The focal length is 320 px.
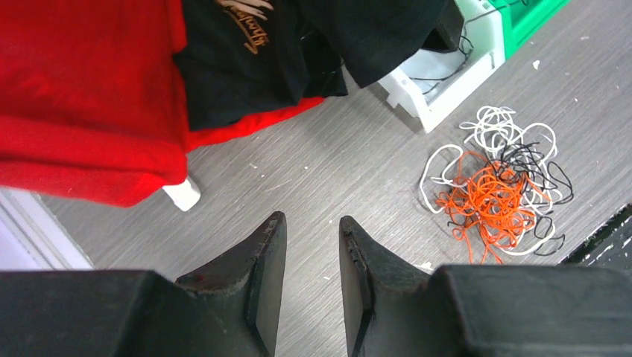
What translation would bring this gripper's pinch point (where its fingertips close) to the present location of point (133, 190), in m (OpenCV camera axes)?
(-0.138, -0.010, 0.096)

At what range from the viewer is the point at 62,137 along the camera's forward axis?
179 mm

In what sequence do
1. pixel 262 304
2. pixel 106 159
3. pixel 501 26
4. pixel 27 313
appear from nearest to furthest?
pixel 27 313
pixel 262 304
pixel 106 159
pixel 501 26

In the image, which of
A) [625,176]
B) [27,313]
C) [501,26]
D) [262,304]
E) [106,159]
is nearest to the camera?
[27,313]

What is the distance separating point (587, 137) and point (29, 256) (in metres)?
0.746

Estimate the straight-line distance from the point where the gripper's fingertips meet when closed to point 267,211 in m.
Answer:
0.264

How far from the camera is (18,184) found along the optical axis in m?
0.171

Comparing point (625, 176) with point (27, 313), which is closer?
point (27, 313)

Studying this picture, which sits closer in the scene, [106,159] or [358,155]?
[106,159]

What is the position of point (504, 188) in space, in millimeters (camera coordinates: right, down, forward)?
(199, 8, 337)

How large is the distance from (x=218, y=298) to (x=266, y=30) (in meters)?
0.325

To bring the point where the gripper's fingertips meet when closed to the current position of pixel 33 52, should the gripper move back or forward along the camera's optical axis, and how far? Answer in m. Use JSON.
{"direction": "forward", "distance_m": 0.028}

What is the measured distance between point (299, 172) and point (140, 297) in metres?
0.372

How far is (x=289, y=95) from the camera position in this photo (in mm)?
311

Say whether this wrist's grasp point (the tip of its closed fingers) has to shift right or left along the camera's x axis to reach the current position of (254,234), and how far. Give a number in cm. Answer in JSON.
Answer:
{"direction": "left", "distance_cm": 1.9}

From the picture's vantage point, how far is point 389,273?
79 mm

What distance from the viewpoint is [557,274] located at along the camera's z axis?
34mm

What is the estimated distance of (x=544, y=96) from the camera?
0.387 metres

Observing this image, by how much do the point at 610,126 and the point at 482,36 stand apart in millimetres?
202

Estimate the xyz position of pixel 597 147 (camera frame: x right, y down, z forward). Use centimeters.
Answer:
(33.7, -3.9, 38.1)

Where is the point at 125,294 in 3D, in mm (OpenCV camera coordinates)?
(-20, 12, 33)

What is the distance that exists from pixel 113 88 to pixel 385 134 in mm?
287

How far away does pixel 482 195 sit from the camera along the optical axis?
34.6 cm

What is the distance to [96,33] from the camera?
232mm

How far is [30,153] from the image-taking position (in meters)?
0.164

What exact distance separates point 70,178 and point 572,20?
0.537 m

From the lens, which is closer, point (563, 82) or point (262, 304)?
point (262, 304)
